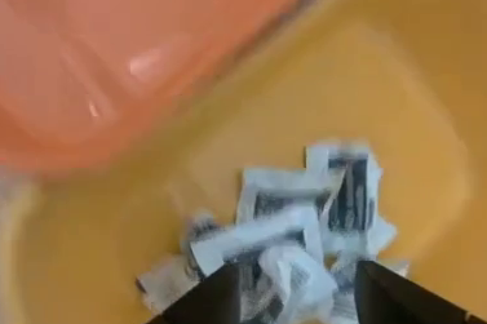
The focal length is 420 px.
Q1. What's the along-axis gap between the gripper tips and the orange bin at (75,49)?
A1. Around 3.1 inches forward.

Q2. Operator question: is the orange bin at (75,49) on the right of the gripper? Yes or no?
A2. no

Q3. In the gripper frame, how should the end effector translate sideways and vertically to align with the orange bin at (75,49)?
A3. You'd move 3.2 inches left and 2.2 inches up.

